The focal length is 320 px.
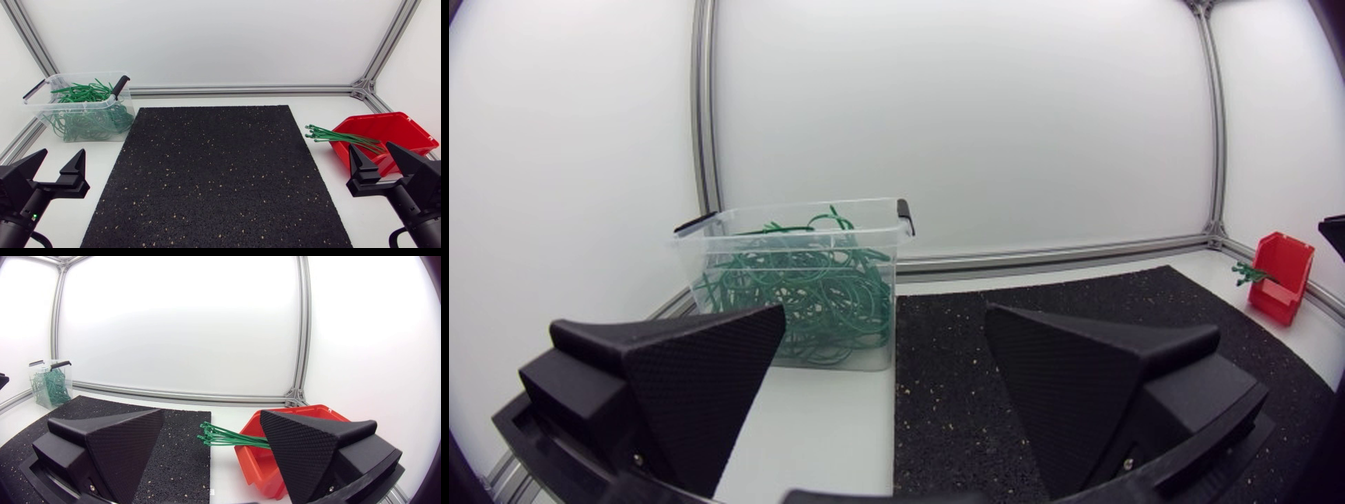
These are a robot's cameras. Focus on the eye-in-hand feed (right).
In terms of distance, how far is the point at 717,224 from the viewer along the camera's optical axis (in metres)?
0.431

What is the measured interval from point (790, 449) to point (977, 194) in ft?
1.747

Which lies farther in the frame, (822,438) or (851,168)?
(851,168)

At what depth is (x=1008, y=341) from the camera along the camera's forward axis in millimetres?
88

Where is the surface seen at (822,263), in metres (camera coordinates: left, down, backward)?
(0.059, 0.034, -0.298)

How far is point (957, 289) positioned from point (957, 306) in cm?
9.5

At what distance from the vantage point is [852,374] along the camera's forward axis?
0.345m

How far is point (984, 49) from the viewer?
20.81 inches

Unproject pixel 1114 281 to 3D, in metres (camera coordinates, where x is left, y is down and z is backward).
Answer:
(-0.426, 0.099, -0.468)

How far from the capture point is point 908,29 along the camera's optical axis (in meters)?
0.525

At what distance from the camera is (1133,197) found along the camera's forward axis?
1.923 feet

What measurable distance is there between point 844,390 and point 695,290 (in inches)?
8.24

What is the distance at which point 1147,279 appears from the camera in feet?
1.477

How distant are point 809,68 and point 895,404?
577 mm

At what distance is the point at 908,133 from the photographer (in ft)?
1.903

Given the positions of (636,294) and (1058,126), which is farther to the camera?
(1058,126)

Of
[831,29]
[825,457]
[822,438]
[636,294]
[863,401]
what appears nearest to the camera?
[825,457]

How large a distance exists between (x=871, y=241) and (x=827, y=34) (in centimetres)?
47.4

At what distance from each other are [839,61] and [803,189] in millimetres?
265

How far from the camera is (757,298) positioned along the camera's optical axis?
32.2 centimetres

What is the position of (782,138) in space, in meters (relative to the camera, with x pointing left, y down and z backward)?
(0.200, -0.179, -0.588)

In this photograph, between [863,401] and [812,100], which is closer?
[863,401]

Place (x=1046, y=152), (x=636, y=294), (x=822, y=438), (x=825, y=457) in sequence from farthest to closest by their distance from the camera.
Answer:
(x=1046, y=152)
(x=636, y=294)
(x=822, y=438)
(x=825, y=457)
